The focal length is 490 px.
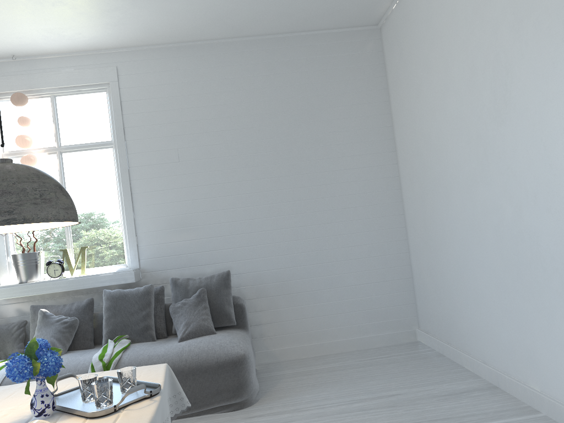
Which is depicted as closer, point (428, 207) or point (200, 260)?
point (428, 207)

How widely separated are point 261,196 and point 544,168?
10.3 feet

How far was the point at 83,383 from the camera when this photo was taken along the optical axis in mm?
2341

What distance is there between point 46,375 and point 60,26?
3.81 meters

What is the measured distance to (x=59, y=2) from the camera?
4.32m

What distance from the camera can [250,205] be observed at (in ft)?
18.1

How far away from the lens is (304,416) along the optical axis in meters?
3.74

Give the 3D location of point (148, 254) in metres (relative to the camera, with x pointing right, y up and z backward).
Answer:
(-1.47, -0.38, -5.42)

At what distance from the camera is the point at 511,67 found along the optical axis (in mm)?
3208

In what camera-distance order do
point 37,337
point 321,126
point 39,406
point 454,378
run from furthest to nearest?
point 321,126 > point 37,337 > point 454,378 > point 39,406

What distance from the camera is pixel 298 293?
5532 millimetres

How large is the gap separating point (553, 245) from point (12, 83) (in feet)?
17.8

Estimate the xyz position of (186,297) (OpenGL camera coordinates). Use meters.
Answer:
(-0.97, -0.78, -4.93)

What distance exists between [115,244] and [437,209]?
3.46 metres

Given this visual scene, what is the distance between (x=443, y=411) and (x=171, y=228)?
333 cm

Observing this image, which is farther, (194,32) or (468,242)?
(194,32)

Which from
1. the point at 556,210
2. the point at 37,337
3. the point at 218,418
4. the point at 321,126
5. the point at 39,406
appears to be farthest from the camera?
the point at 321,126

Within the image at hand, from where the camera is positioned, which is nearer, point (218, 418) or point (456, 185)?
point (218, 418)

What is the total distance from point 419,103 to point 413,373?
2.57 metres

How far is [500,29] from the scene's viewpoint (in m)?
3.28

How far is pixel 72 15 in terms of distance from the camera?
180 inches

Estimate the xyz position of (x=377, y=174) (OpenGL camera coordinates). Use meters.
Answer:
(1.10, 0.53, -5.65)

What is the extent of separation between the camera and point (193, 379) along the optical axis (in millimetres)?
4040
